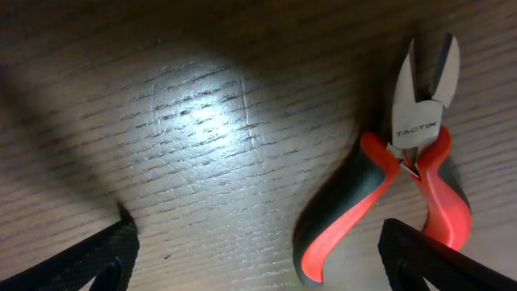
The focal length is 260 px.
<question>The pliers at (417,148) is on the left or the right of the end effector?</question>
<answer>Going by the photo, right.</answer>
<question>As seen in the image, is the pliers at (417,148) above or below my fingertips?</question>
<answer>The pliers at (417,148) appears above the fingertips in the image.</answer>
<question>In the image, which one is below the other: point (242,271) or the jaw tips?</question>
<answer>In the image, point (242,271) is below the jaw tips.</answer>
